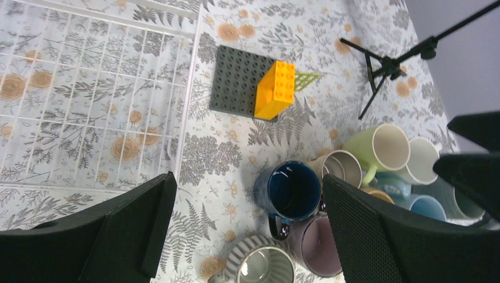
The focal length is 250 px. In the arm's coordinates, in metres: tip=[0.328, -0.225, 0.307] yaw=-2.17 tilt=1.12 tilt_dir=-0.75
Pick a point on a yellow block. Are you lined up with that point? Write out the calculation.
Yellow block: at (275, 86)
Where the gripper would land, going straight down: (195, 192)
Error right in the image ≈ 0.098 m
Error up in the image ≈ 0.153 m
Image right, in the arm's axes = (cos(yaw), sin(yaw)) = (cos(-2.17), sin(-2.17)) = (-0.564, -0.826)
Image up, in the arm's axes = (-sin(yaw), cos(yaw)) = (0.826, -0.564)
Move = error right · image right + error up · image up = 0.098 · (-0.564, -0.826) + 0.153 · (0.826, -0.564) = (0.071, -0.167) m
Goal = tip + move = (0.328, -0.225) + (0.071, -0.167) = (0.399, -0.392) m
Distance to move = √(0.071² + (-0.167)²) = 0.181 m
Lined up (within 0.02 m)? 0.181 ≥ 0.02, so no
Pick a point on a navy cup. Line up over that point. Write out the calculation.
Navy cup: at (287, 186)
Where the gripper would land, going straight down: (195, 192)
Error right in the image ≈ 0.162 m
Error up in the image ≈ 0.014 m
Image right, in the arm's axes = (cos(yaw), sin(yaw)) = (cos(-2.17), sin(-2.17)) = (-0.564, -0.826)
Image up, in the arm's axes = (-sin(yaw), cos(yaw)) = (0.826, -0.564)
Move = error right · image right + error up · image up = 0.162 · (-0.564, -0.826) + 0.014 · (0.826, -0.564) = (-0.080, -0.142) m
Goal = tip + move = (0.328, -0.225) + (-0.080, -0.142) = (0.248, -0.367) m
Distance to move = √((-0.080)² + (-0.142)²) = 0.163 m
Already lined up (within 0.02 m)? 0.163 ≥ 0.02, so no
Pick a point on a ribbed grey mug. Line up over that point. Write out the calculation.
Ribbed grey mug: at (259, 262)
Where the gripper would land, going straight down: (195, 192)
Error right in the image ≈ 0.114 m
Error up in the image ≈ -0.116 m
Image right, in the arm's axes = (cos(yaw), sin(yaw)) = (cos(-2.17), sin(-2.17)) = (-0.564, -0.826)
Image up, in the arm's axes = (-sin(yaw), cos(yaw)) = (0.826, -0.564)
Move = error right · image right + error up · image up = 0.114 · (-0.564, -0.826) + (-0.116) · (0.826, -0.564) = (-0.160, -0.029) m
Goal = tip + move = (0.328, -0.225) + (-0.160, -0.029) = (0.168, -0.254) m
Distance to move = √((-0.160)² + (-0.029)²) = 0.163 m
Already lined up (within 0.02 m)? 0.163 ≥ 0.02, so no
